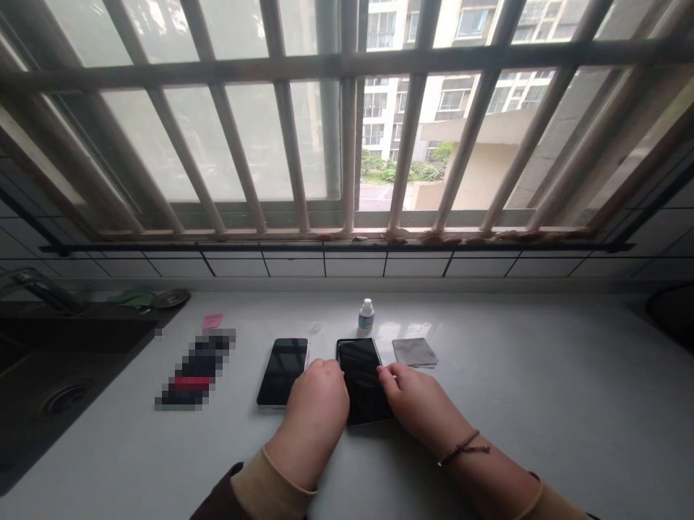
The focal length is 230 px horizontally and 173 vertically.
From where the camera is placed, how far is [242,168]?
1.420 ft

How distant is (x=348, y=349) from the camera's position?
0.453 meters

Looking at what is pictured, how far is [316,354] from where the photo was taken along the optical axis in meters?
0.450

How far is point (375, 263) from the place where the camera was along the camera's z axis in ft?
1.924

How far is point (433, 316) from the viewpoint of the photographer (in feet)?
1.768

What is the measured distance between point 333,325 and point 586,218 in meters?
0.624

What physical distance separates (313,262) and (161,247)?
384 mm

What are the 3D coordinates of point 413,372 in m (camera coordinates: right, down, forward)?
(0.099, 0.225, 0.354)

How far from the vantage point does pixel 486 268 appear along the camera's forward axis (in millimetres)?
601

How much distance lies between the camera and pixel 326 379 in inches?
12.49

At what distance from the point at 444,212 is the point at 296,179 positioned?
31.9 centimetres

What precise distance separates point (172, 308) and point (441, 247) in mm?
695

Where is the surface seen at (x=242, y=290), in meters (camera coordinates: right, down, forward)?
(-0.280, 0.108, 0.604)

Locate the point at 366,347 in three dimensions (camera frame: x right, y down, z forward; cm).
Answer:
(3.7, 23.3, 46.4)

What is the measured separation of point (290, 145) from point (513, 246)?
0.546m

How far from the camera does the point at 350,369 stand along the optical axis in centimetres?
42.6

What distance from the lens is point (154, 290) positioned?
60.7cm
